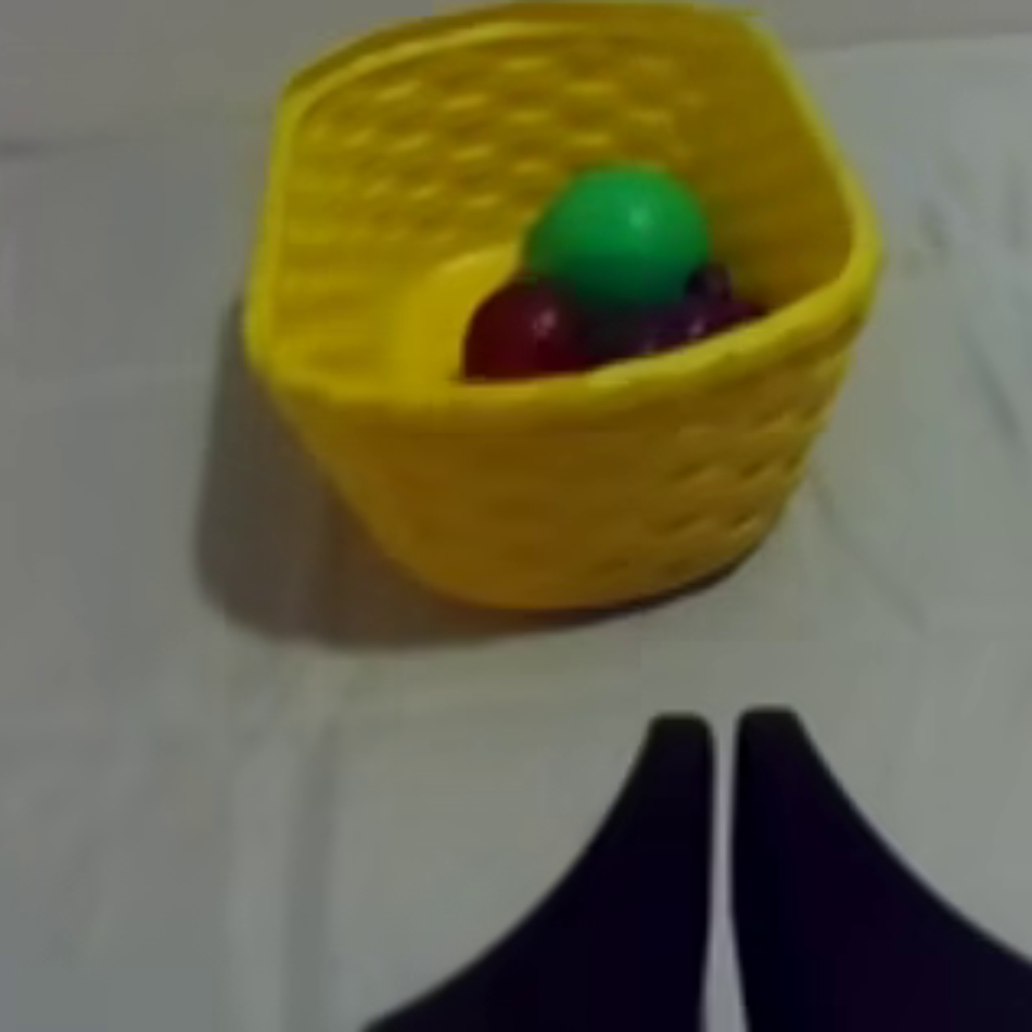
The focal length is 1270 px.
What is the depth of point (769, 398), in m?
0.342
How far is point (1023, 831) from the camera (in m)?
0.337
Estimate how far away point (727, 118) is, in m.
0.471
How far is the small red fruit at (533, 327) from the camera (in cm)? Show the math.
True size ≈ 4.0 cm
Opposite edges: (465, 337), (578, 321)
Apparent size = √((578 − 465)² + (337 − 321)²) = 114 px
Depth = focal length × true size ÷ apparent size = 1270 × 4.0 ÷ 114 = 44.6 cm
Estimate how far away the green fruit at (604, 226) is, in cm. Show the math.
True size ≈ 5.6 cm
Opposite edges: (560, 196), (685, 280)
Apparent size = √((685 − 560)² + (280 − 196)²) = 151 px
Depth = focal length × true size ÷ apparent size = 1270 × 5.6 ÷ 151 = 47.1 cm
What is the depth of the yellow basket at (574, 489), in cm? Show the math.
True size ≈ 17.4 cm
Opposite edges: (245, 304), (867, 304)
Apparent size = 867 − 245 = 622 px
Depth = focal length × true size ÷ apparent size = 1270 × 17.4 ÷ 622 = 35.5 cm
